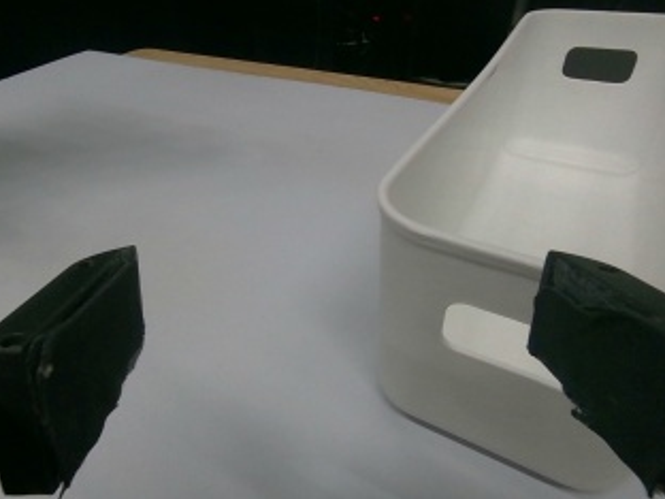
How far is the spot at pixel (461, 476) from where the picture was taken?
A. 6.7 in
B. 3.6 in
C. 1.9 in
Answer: A.
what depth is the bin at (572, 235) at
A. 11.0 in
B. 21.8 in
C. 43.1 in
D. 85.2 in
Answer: A.
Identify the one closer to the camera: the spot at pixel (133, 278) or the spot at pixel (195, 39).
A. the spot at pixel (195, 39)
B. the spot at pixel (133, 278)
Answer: B.
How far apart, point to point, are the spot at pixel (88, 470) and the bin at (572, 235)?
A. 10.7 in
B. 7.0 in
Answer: A.
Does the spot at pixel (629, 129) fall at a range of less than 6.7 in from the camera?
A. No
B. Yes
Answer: A.
